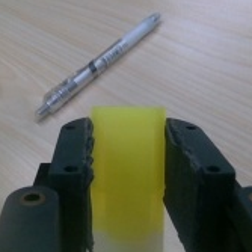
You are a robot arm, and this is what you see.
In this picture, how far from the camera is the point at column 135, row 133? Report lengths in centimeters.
9.6 cm.
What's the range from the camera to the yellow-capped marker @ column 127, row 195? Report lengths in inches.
3.7 in.
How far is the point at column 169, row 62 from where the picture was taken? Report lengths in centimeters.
26.0 cm.
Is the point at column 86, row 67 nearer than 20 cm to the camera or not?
No.
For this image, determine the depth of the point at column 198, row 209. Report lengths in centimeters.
7.5 cm.
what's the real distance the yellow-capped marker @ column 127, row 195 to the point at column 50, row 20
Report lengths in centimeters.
27.3 cm.
